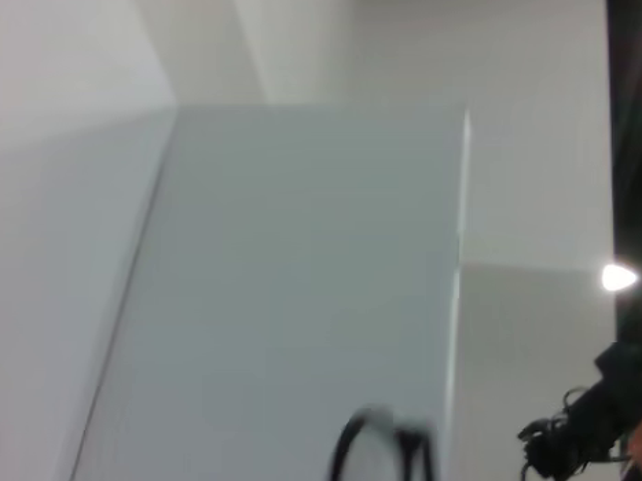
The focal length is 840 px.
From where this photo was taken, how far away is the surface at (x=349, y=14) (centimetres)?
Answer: 241.3
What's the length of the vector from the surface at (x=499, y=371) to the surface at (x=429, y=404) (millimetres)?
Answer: 1013
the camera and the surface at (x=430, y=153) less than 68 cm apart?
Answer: No
